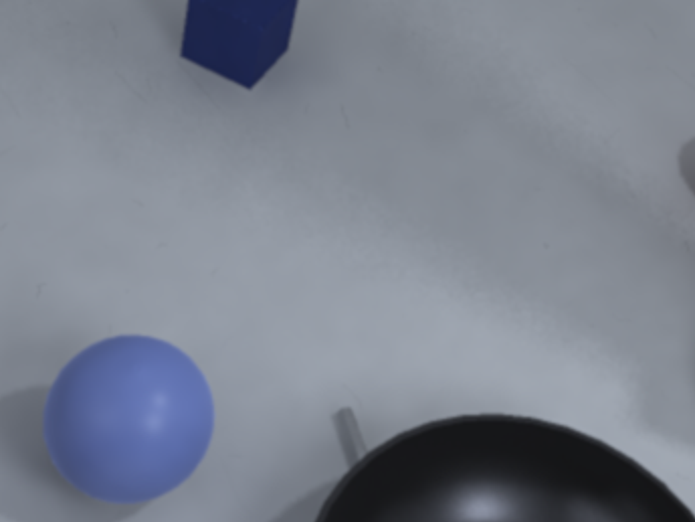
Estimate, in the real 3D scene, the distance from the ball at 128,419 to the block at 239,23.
27.3 centimeters

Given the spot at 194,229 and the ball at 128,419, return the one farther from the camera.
The spot at 194,229

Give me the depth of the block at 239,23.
73.1 centimeters

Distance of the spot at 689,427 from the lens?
65.7 centimeters

